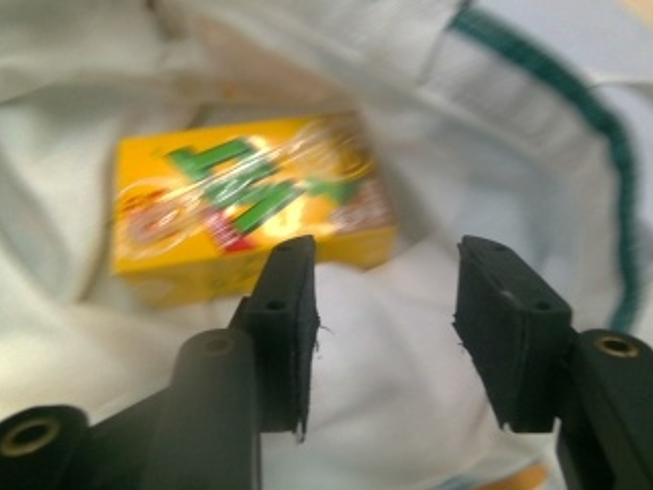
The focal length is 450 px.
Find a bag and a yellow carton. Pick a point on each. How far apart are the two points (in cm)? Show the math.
Bag: pixel (503, 145), depth ≈ 14.3 cm
Yellow carton: pixel (227, 188), depth ≈ 17.6 cm
Gap across the image ≈ 9.8 cm
Depth gap = 17.6 - 14.3 = 3.3 cm
Total distance = √(gap across the image² + depth gap²) = √(9.8² + 3.3²) = 10.3 cm
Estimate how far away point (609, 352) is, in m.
0.066
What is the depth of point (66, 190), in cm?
19.0
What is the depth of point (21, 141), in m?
0.198
